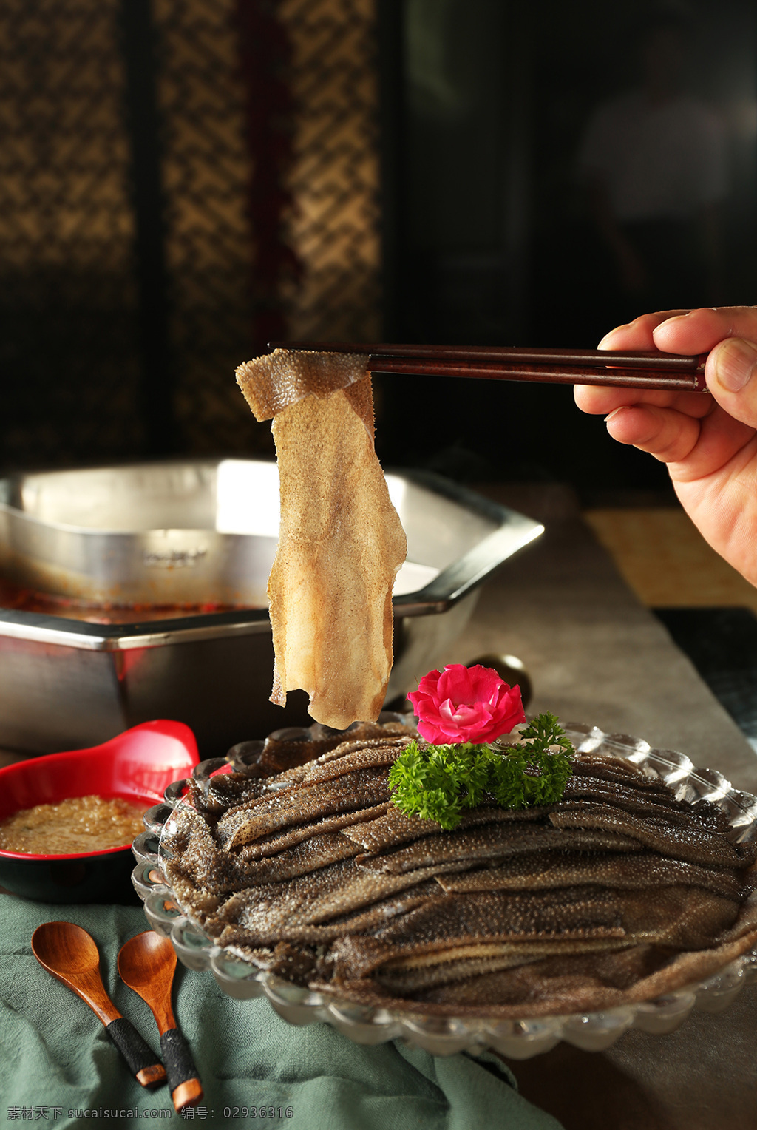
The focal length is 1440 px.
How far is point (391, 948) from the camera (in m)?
0.525
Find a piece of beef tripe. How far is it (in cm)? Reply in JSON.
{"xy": [327, 532], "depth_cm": 64.9}
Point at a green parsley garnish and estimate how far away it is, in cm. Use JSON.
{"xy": [481, 774], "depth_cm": 57.2}
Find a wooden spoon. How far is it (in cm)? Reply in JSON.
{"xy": [156, 991], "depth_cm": 58.8}
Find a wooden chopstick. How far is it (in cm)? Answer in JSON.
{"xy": [526, 365], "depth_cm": 61.2}
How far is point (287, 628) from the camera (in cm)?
65.0
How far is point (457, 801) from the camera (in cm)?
56.9
